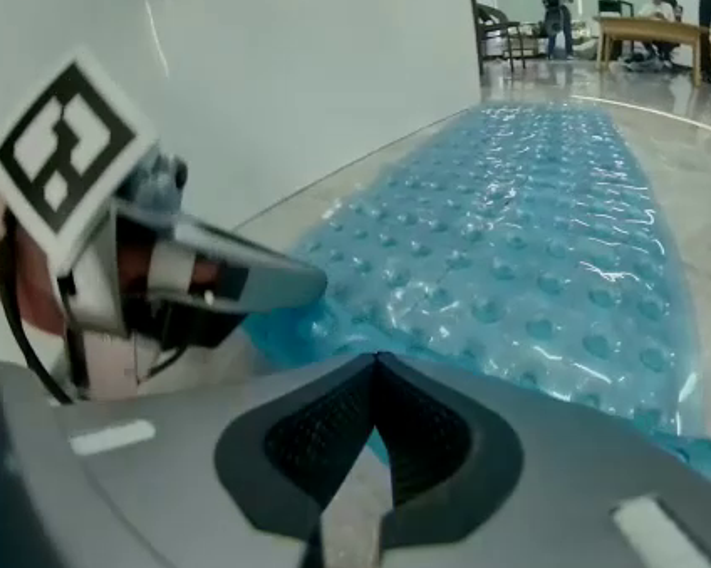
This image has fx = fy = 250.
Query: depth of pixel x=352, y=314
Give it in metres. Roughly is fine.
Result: About 0.22 metres from the camera.
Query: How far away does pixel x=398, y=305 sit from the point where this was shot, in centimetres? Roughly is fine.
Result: Maybe 21 centimetres.
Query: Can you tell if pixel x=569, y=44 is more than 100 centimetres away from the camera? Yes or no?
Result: yes
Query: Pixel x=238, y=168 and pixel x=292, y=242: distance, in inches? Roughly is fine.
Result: Straight line: 7 inches.
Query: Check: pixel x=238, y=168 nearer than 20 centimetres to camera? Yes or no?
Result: no
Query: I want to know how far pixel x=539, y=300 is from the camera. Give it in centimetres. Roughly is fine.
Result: Close to 17 centimetres.
